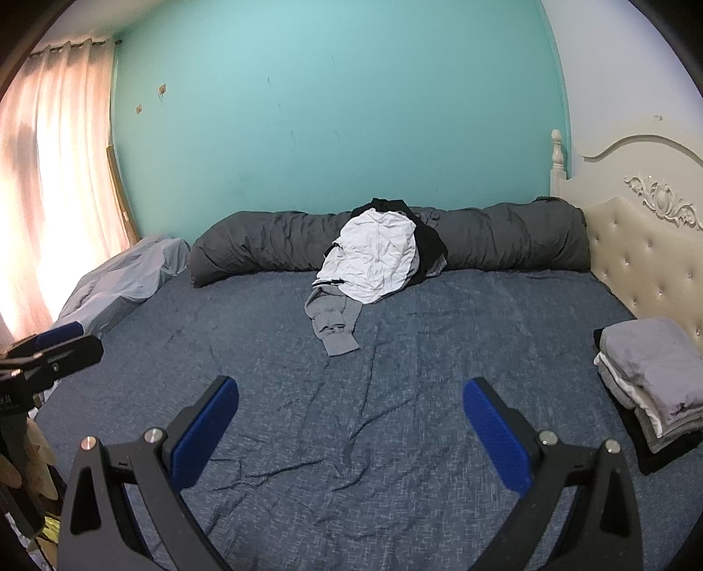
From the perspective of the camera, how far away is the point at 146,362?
0.673m

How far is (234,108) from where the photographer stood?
1091 mm

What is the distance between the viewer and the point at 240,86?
3.331 ft

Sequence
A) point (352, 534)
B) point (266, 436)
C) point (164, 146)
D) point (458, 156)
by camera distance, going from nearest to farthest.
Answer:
point (352, 534), point (266, 436), point (458, 156), point (164, 146)

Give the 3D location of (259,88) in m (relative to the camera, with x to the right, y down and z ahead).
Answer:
(-0.472, -1.110, 1.021)

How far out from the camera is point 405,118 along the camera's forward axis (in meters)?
1.020

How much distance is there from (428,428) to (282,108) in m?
1.448

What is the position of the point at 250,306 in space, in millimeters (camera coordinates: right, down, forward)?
(-353, 13, 912)

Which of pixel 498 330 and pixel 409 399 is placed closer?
pixel 409 399

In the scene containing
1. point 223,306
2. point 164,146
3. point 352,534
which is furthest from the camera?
point 164,146

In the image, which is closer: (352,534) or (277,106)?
(352,534)

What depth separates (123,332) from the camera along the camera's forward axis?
32.19 inches

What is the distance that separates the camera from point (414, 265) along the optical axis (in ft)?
3.025

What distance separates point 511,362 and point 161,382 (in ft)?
3.004

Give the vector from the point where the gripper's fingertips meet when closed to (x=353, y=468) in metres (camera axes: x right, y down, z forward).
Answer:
(0.005, 0.256, 0.283)

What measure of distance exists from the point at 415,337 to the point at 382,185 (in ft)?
2.736

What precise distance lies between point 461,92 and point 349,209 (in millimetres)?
827

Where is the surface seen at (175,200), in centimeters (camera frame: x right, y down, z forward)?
(-117.2, -67.9, 143.8)

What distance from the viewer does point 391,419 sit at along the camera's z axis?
0.491 metres

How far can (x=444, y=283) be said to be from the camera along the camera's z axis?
0.896 meters

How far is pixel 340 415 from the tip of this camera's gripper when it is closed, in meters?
0.429

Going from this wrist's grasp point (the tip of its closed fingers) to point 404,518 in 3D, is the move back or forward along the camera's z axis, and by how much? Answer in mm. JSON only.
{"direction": "forward", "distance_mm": 184}

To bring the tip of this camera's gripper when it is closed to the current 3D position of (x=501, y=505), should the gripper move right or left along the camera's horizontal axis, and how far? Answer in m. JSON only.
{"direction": "right", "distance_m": 0.235}

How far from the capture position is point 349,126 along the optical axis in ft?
3.561

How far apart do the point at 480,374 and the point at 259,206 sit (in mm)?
1338

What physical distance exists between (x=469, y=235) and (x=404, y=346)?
0.541 meters

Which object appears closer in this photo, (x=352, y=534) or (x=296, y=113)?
(x=352, y=534)
